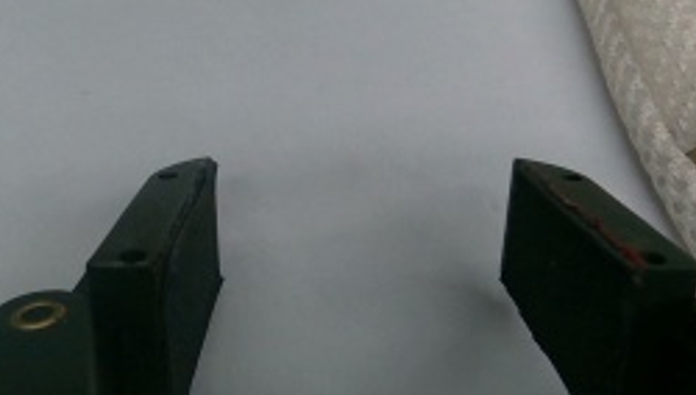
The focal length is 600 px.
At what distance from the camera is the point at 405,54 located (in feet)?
0.461

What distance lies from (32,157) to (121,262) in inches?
2.56

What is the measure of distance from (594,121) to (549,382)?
2.47 inches

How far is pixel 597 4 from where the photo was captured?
14.8 centimetres

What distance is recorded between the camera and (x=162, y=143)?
0.394 ft

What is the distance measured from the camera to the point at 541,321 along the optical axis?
0.087m

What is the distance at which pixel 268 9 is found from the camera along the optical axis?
0.141 meters

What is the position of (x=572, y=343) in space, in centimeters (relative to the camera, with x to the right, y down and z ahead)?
(2.8, 1.9, 8.0)

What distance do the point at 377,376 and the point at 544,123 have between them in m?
0.069

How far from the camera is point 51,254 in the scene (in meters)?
0.106

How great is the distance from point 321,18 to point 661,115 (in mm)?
78

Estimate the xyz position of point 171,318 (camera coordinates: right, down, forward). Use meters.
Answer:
(-0.020, 0.014, 0.067)

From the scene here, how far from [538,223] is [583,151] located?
55mm

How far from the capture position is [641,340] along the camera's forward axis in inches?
2.74

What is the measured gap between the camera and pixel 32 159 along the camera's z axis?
114 millimetres

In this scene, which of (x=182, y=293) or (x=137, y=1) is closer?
(x=182, y=293)

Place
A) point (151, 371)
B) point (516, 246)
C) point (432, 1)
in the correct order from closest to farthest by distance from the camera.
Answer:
point (151, 371)
point (516, 246)
point (432, 1)

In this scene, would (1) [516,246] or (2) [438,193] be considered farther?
(2) [438,193]

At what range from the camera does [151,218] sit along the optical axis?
0.073m

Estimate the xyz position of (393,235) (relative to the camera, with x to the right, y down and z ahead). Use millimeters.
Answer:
(9, 7, 118)

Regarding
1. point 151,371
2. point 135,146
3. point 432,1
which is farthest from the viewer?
point 432,1

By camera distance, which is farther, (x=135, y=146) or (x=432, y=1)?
(x=432, y=1)
